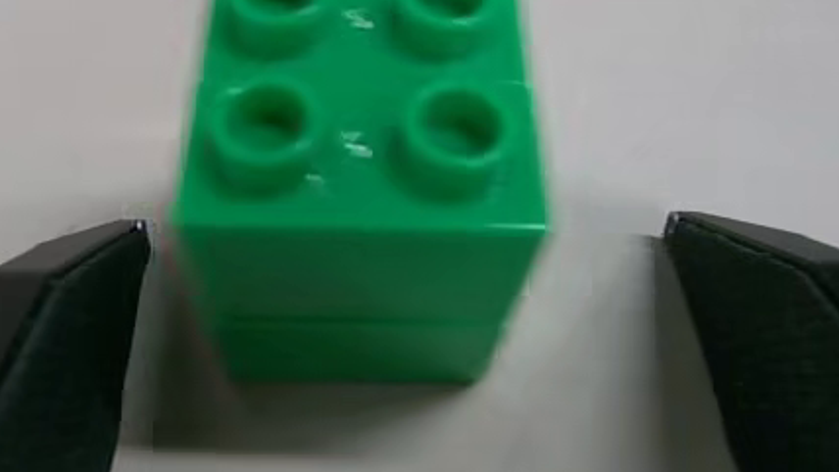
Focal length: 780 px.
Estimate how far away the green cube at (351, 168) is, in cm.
6.6
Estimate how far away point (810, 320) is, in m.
0.071
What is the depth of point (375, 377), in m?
0.087
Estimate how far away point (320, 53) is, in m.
0.075
